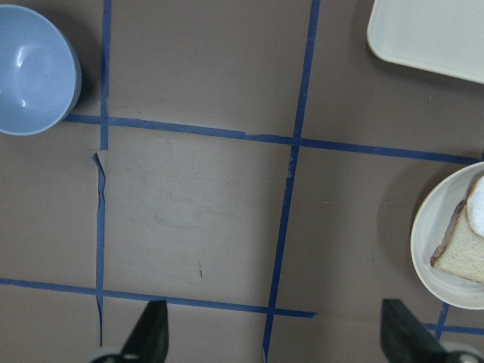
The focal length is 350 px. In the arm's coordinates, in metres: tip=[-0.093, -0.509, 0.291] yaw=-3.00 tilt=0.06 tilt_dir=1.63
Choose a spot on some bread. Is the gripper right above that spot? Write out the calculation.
Bread: at (459, 255)
Spot straight below the gripper: (256, 188)
Offset right in the image ≈ 0.259 m
Offset up in the image ≈ -0.090 m
Image right, in the arm's axes = (cos(yaw), sin(yaw)) = (cos(-3.00), sin(-3.00)) = (-0.990, -0.141)
Image up, in the arm's axes = (-sin(yaw), cos(yaw)) = (0.141, -0.990)
Move = offset right × image right + offset up × image up = 0.259 × (-0.990, -0.141) + (-0.090) × (0.141, -0.990) = (-0.269, 0.053) m
Target = tip + move = (-0.093, -0.509) + (-0.269, 0.053) = (-0.362, -0.456) m
Length of the move = √((-0.269)² + 0.053²) = 0.274 m
Lined up (within 0.02 m)? 0.274 ≥ 0.02, so no
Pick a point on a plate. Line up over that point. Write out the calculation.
Plate: at (463, 293)
Spot straight below the gripper: (256, 188)
Offset right in the image ≈ 0.275 m
Offset up in the image ≈ -0.148 m
Image right, in the arm's axes = (cos(yaw), sin(yaw)) = (cos(-3.00), sin(-3.00)) = (-0.990, -0.141)
Image up, in the arm's axes = (-sin(yaw), cos(yaw)) = (0.141, -0.990)
Move = offset right × image right + offset up × image up = 0.275 × (-0.990, -0.141) + (-0.148) × (0.141, -0.990) = (-0.293, 0.108) m
Target = tip + move = (-0.093, -0.509) + (-0.293, 0.108) = (-0.386, -0.401) m
Length of the move = √((-0.293)² + 0.108²) = 0.312 m
Already lined up (within 0.02 m)? 0.312 ≥ 0.02, so no
